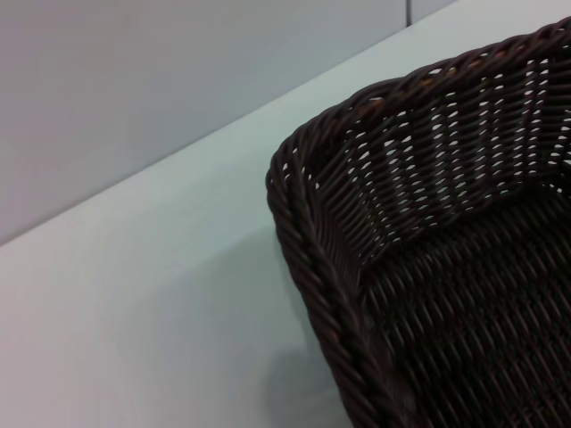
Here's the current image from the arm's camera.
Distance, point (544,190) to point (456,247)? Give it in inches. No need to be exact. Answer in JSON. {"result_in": 3}
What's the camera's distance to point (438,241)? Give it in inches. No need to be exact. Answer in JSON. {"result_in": 17}
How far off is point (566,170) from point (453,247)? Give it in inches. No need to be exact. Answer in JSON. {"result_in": 4}
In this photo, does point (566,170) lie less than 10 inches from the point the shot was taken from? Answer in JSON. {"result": false}
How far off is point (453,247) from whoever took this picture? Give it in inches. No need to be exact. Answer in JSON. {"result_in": 16}
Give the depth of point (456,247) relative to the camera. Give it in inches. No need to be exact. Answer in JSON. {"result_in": 16}
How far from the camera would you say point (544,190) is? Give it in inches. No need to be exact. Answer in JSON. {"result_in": 17}
